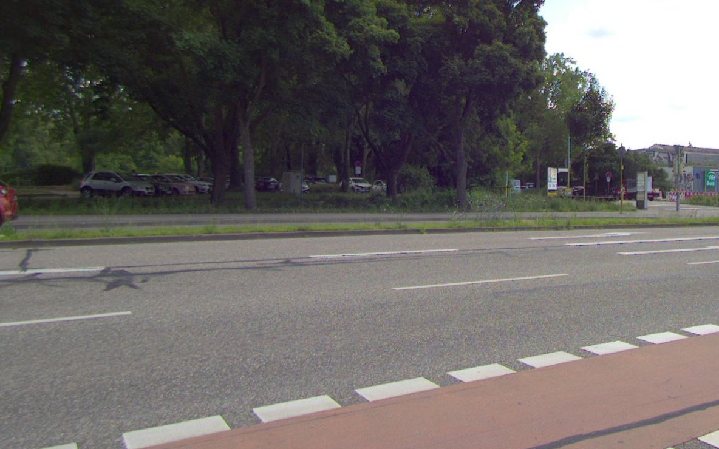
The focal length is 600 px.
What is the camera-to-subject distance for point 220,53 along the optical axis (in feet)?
69.1

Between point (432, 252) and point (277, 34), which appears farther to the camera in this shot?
point (277, 34)

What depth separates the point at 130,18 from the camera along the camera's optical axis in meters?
23.4

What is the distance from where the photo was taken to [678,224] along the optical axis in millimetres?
17122

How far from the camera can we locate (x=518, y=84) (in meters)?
27.0

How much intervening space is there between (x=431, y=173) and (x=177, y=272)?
43.0m

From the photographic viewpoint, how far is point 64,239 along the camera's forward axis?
11772mm

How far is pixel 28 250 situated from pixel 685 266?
10.6m

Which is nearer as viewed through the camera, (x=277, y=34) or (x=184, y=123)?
(x=277, y=34)

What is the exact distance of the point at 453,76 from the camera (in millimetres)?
25495

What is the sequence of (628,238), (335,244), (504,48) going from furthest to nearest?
(504,48) > (628,238) > (335,244)

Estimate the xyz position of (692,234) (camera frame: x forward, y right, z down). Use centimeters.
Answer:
(1430, 847, 28)

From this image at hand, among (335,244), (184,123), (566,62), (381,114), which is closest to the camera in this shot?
(335,244)

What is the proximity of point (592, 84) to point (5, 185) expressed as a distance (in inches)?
1082

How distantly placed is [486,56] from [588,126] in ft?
34.3

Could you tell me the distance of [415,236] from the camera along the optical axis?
1285cm

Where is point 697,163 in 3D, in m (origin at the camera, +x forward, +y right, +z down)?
(70.02, 42.47, -7.22)

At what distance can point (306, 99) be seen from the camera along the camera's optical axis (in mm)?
25309

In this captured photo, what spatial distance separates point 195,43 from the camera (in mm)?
20001

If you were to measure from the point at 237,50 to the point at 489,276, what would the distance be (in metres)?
15.8

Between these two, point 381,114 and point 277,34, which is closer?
point 277,34

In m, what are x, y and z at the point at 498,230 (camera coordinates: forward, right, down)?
(14.71, 3.48, 0.15)

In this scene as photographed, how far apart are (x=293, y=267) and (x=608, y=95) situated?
28050mm
